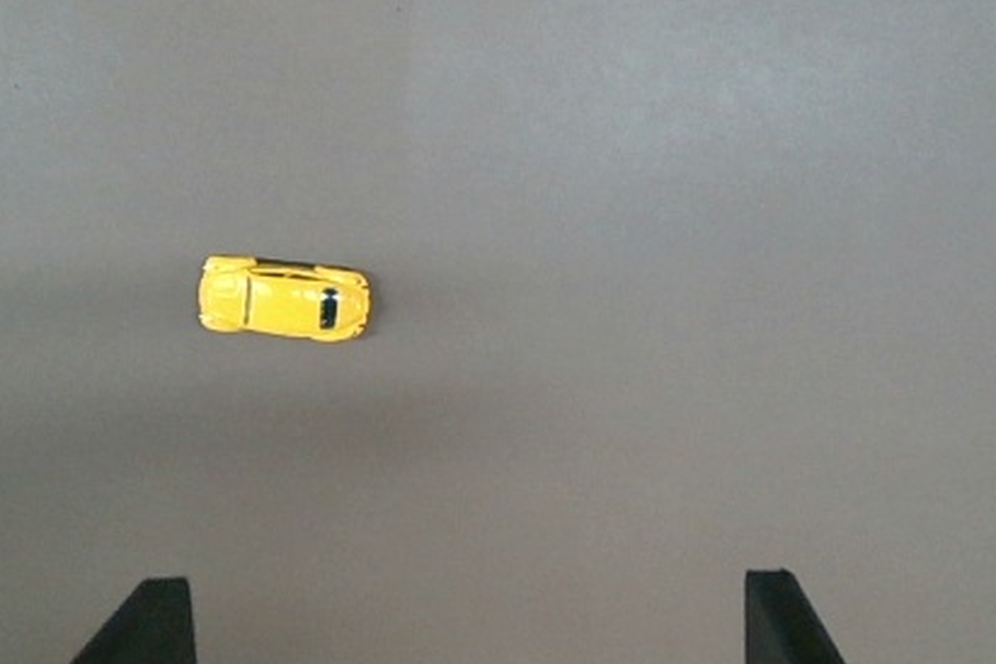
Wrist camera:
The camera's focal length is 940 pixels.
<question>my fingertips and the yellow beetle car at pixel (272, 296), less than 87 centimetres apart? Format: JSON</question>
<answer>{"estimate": true}</answer>
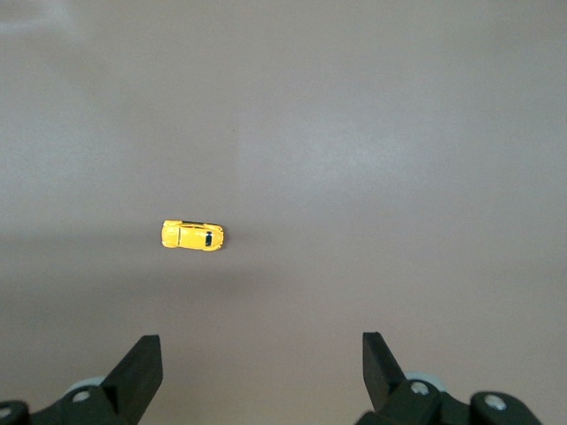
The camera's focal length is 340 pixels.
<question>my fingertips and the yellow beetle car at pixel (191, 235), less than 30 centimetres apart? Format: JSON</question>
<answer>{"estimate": false}</answer>
